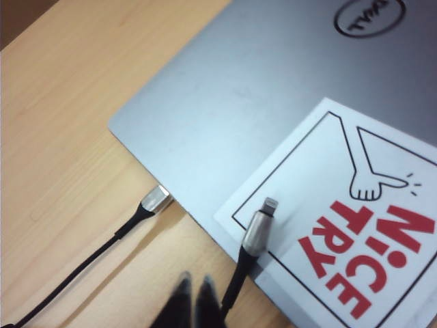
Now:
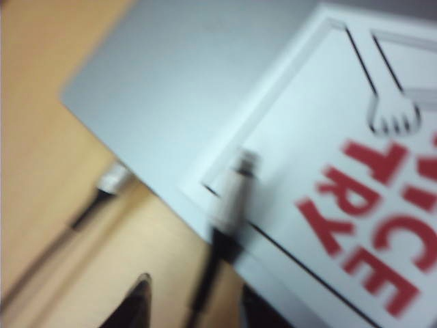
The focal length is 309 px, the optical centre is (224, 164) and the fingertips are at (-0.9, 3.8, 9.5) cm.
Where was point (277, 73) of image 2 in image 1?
[290, 142]
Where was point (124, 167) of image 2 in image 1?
[164, 192]
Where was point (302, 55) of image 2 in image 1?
[309, 133]
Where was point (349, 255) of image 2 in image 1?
[331, 278]
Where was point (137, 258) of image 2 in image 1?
[167, 265]
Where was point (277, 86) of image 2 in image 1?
[289, 152]
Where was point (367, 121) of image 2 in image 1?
[348, 189]
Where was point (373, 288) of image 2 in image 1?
[345, 300]
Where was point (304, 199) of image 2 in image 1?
[304, 238]
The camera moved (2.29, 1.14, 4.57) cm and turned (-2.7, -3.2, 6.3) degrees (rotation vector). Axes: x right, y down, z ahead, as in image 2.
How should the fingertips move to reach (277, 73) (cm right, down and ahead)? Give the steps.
Match in image 1: (290, 142)
Lens distortion: small
Without the rotation = (290, 142) rotated by (2.7, 3.2, -6.3) degrees = (305, 119)
Shift in y = 119 - 73 = 46 px
Pixels from centre = 119 - 164 = -45 px
Depth = (focal length * move down - pixels from centre * move ahead) / shift = (309 * 1.14 - (-45) * 4.57) / 46 = (352.26 - (-205.65)) / 46 = 557.91 / 46 = 12.1 cm
Right of the camera = (x - centre x) * depth / focal length = (277 - 224) * 12.1 / 309 = 2.1 cm
Down from the camera = (y - centre y) * depth / focal length = (73 - 164) * 12.1 / 309 = -3.6 cm
From the fingertips = (right, down, depth) - fingertips = (2.1, -3.6, 12.1) - (-0.9, 3.8, 9.5) = (3.0, -7.4, 2.6) cm
Between the fingers? no
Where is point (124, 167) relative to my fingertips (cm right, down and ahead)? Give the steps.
Match in image 1: (164, 192)
Lens distortion: small
Without the rotation = (164, 192) rotated by (2.7, 3.2, -6.3) degrees = (184, 183)
Shift in x = 184 - 124 = 60 px
Pixels from centre = 184 - 224 = -40 px
Depth = (focal length * move right - pixels from centre * move ahead) / shift = (309 * 2.29 - (-40) * 4.57) / 60 = (707.61 - (-182.8)) / 60 = 890.41 / 60 = 14.8 cm
Right of the camera = (x - centre x) * depth / focal length = (124 - 224) * 14.8 / 309 = -4.8 cm
Down from the camera = (y - centre y) * depth / focal length = (167 - 164) * 14.8 / 309 = 0.1 cm
From the fingertips = (right, down, depth) - fingertips = (-4.8, 0.1, 14.8) - (-0.9, 3.8, 9.5) = (-3.9, -3.7, 5.3) cm
Between the fingers? no
